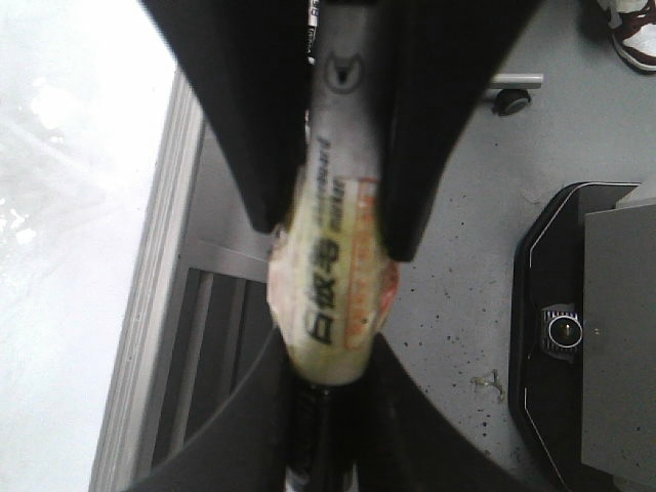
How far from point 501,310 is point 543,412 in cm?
20.7

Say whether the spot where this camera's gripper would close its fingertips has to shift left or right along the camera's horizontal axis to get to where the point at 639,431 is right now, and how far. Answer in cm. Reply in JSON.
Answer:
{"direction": "right", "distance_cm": 36.4}

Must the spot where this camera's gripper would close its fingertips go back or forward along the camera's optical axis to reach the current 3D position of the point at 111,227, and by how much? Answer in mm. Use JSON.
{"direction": "forward", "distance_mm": 122}

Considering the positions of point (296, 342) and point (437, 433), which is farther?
point (296, 342)

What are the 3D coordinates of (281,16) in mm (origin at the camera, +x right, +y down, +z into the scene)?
(-7, -32, 78)

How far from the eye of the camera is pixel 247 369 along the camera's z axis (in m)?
0.469

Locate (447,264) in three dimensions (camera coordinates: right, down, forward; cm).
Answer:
(23.7, 7.9, 101.0)

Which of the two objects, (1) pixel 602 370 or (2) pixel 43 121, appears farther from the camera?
(1) pixel 602 370

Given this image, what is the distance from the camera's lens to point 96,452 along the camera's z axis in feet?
0.752

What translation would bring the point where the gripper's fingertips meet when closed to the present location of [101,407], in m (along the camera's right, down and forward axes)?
(-0.103, 0.050, 0.115)

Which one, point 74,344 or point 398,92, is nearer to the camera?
point 398,92

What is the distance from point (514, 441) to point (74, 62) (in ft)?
3.109

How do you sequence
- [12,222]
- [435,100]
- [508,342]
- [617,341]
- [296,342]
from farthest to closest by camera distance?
[508,342]
[617,341]
[12,222]
[296,342]
[435,100]

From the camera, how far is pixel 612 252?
0.700 meters

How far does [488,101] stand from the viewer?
1.062 m

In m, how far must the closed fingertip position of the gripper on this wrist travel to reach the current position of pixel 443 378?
0.923

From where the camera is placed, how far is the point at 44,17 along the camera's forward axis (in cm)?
22.7

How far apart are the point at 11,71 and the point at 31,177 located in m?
0.046

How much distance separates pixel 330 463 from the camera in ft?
0.324

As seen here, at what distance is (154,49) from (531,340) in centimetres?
77.9

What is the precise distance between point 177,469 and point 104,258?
19.2 cm

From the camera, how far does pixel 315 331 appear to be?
93 mm

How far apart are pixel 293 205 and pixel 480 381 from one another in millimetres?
956

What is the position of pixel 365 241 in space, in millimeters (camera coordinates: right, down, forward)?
(6, 3, 88)

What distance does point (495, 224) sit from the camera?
1.007m

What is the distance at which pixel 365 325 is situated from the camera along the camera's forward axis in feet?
0.306

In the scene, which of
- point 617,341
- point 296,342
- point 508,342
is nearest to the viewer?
point 296,342
